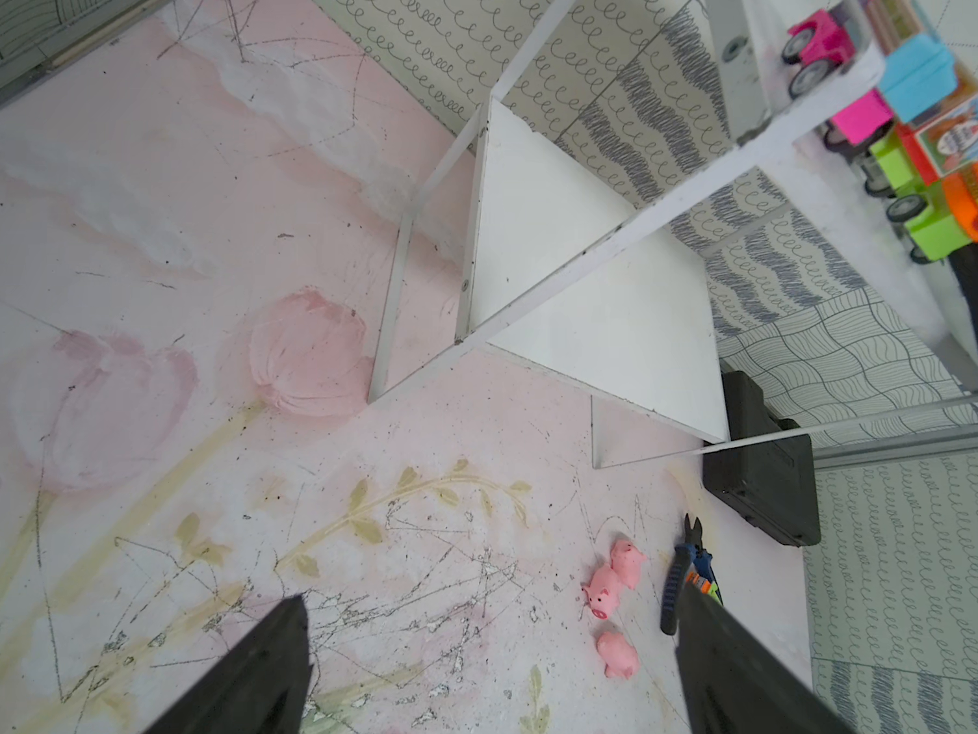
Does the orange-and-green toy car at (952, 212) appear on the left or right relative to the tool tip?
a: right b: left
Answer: a: right
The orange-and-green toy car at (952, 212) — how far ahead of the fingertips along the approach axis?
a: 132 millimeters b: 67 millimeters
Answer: a: 132 millimeters
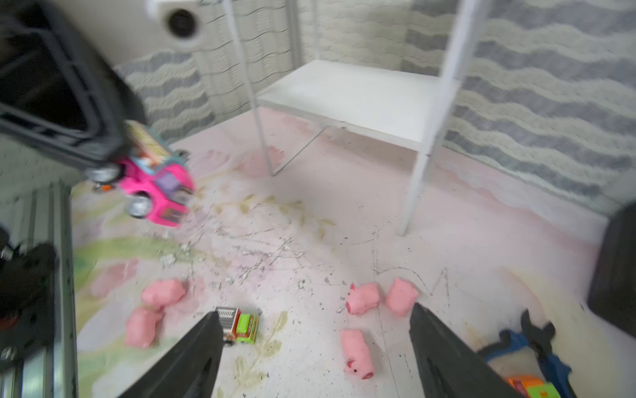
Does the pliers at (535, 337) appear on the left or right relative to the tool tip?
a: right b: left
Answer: a: right
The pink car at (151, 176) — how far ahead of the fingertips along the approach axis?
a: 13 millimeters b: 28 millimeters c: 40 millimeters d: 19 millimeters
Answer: c: 40 millimeters
